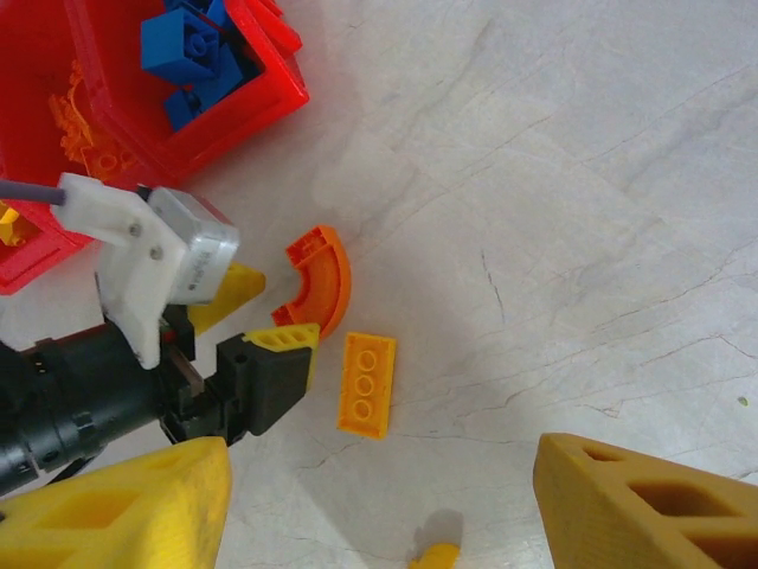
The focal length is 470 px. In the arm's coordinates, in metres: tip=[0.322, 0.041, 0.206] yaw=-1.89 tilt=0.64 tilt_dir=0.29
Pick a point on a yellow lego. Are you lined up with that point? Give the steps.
Yellow lego: at (370, 355)
Spot straight below the gripper: (512, 362)
Offset right in the picture: about -0.087 m
Offset up in the picture: about 0.003 m
Picture right, in the arm's axes = (cos(yaw), sin(yaw)) = (cos(-1.89), sin(-1.89)) = (-0.314, -0.949)
Picture up, in the arm's axes = (-sin(yaw), cos(yaw)) = (0.949, -0.314)
Move = offset right * picture right + offset up * picture up = -0.087 * (-0.314, -0.949) + 0.003 * (0.949, -0.314) = (0.030, 0.082) m
Target = tip + move = (0.322, 0.041) + (0.030, 0.082) = (0.352, 0.123) m
Distance to move = sqrt(0.030^2 + 0.082^2) = 0.087 m
Lined up (within 0.02 m)? 0.087 >= 0.02, so no
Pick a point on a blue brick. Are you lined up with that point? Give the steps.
Blue brick: at (180, 44)
Spot straight below the gripper: (512, 362)
Offset right in the picture: about -0.188 m
Offset up in the picture: about 0.201 m
Picture right, in the arm's axes = (cos(yaw), sin(yaw)) = (cos(-1.89), sin(-1.89)) = (-0.314, -0.949)
Picture up, in the arm's axes = (-sin(yaw), cos(yaw)) = (0.949, -0.314)
Move = offset right * picture right + offset up * picture up = -0.188 * (-0.314, -0.949) + 0.201 * (0.949, -0.314) = (0.250, 0.115) m
Target = tip + move = (0.322, 0.041) + (0.250, 0.115) = (0.572, 0.156) m
Distance to move = sqrt(0.250^2 + 0.115^2) = 0.275 m
Lined up (within 0.02 m)? 0.275 >= 0.02, so no
